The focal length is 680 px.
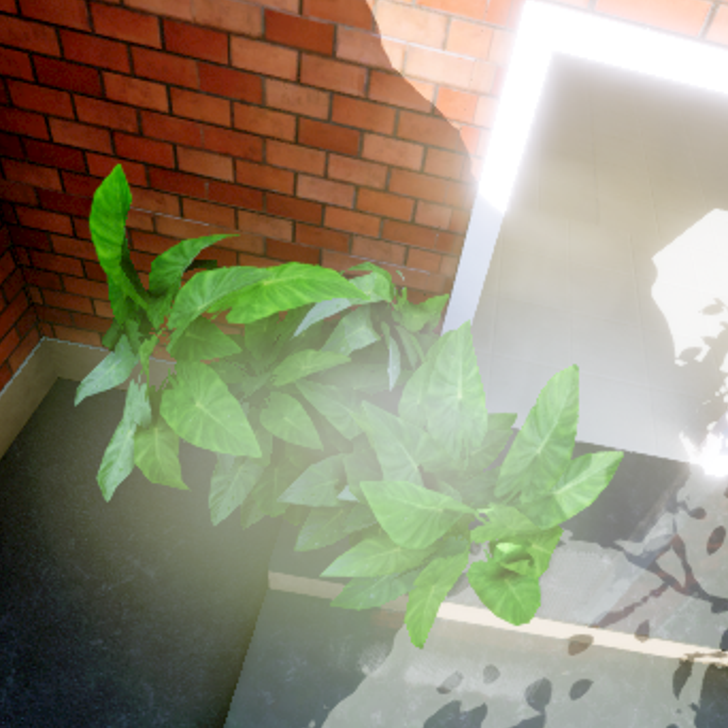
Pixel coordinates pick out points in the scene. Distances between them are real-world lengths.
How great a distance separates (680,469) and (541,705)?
1450 mm

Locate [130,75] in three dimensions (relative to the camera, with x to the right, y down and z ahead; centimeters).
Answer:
(-83, -107, 260)

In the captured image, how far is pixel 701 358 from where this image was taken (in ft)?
13.7

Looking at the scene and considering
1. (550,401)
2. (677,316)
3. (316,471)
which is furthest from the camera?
(677,316)

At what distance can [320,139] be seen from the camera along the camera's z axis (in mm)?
2612

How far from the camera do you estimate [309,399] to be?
2266 millimetres

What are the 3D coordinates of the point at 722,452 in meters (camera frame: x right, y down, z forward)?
(1.94, 0.48, 3.45)

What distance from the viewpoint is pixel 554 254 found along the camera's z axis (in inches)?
186

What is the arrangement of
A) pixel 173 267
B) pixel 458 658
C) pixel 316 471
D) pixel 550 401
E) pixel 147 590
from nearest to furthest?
1. pixel 550 401
2. pixel 173 267
3. pixel 316 471
4. pixel 458 658
5. pixel 147 590

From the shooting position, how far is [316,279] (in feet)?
6.78

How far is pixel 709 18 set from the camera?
193 cm

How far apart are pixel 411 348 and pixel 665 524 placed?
6.31ft

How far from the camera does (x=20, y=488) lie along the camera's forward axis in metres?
3.73

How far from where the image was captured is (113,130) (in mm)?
2801

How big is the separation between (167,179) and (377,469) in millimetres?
1717

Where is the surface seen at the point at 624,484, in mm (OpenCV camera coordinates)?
(1412, 642, 3543)

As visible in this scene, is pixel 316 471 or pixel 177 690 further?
pixel 177 690

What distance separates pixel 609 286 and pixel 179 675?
3387mm

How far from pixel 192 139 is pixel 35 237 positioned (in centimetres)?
104

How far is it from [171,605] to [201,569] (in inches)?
7.6

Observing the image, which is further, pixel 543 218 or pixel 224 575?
pixel 543 218

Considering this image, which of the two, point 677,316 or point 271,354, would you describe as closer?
point 271,354

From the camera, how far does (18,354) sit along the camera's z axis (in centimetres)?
371
